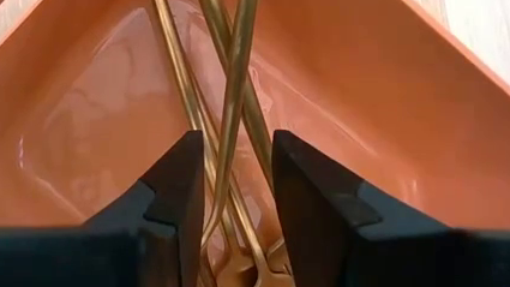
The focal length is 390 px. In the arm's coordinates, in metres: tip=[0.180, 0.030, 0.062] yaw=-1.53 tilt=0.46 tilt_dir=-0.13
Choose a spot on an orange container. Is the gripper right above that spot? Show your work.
Orange container: at (6, 141)
Going straight down, the gripper lands at: (212, 142)
Error right in the image: about -0.088 m
Error up in the image: about 0.001 m
Image right, in the arm's axes = (cos(yaw), sin(yaw)) = (cos(-1.53), sin(-1.53)) = (0.041, -0.999)
Image up, in the arm's axes = (-sin(yaw), cos(yaw)) = (0.999, 0.041)
Move = error right * image right + error up * image up = -0.088 * (0.041, -0.999) + 0.001 * (0.999, 0.041) = (-0.003, 0.088) m
Goal = tip + move = (0.180, 0.030) + (-0.003, 0.088) = (0.177, 0.118) m
Distance to move = sqrt((-0.003)^2 + 0.088^2) = 0.088 m
Lined up (within 0.02 m)? 0.088 >= 0.02, so no
